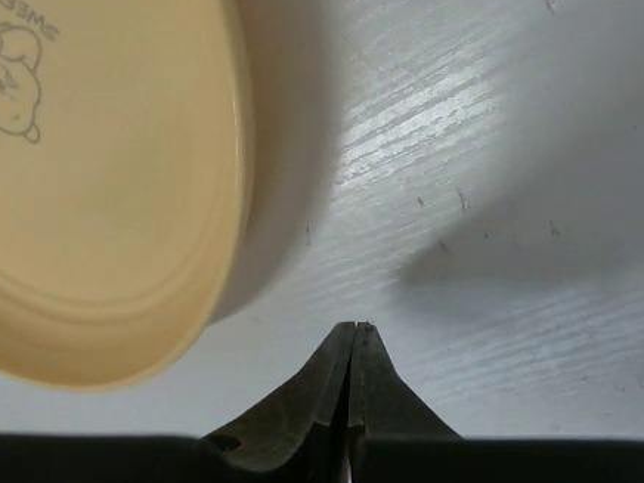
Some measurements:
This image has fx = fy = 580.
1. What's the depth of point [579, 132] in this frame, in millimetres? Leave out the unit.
122
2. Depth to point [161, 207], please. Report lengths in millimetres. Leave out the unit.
175
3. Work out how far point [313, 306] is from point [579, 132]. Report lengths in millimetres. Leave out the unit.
89
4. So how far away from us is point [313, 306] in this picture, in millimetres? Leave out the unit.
173
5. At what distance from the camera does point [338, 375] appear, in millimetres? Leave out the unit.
103
